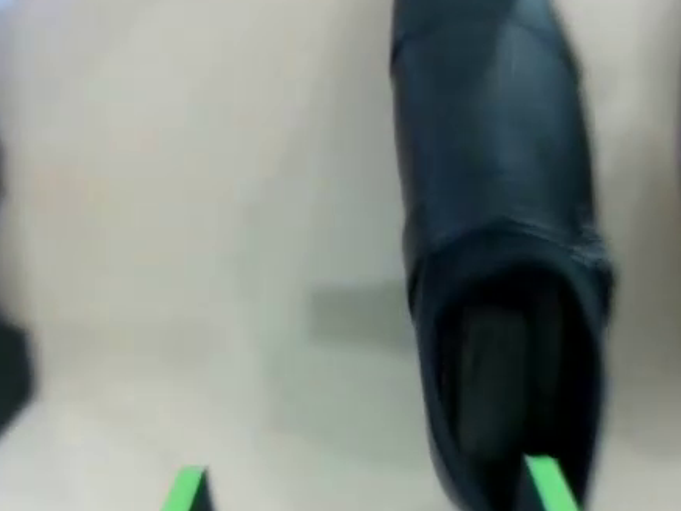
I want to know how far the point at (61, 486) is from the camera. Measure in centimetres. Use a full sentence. Seen from the camera, the point at (61, 486) lies at a depth of 31.6 cm.
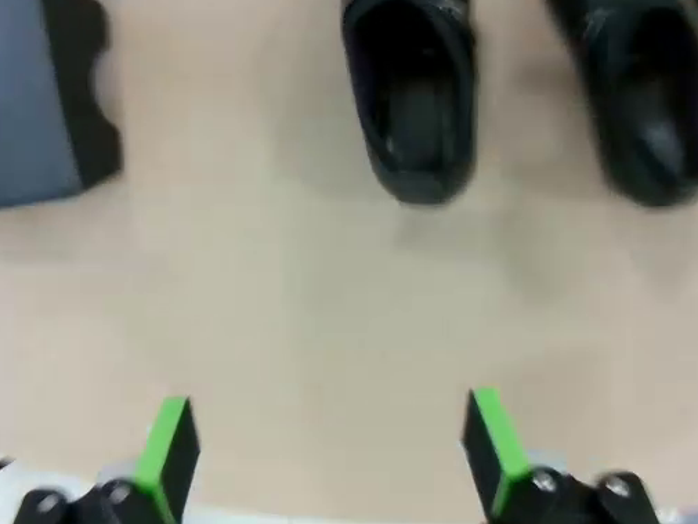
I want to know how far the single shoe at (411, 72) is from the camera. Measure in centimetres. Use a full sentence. Seen from the camera, the single shoe at (411, 72) lies at a depth of 29.5 cm.
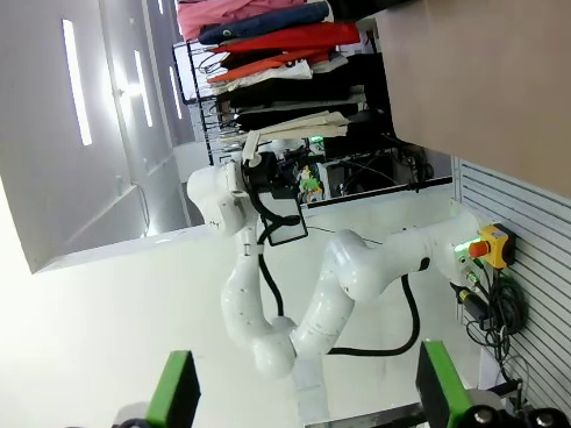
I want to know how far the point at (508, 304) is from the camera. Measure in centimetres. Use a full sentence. Seen from the camera, the point at (508, 304) lies at a depth of 90.2 cm.
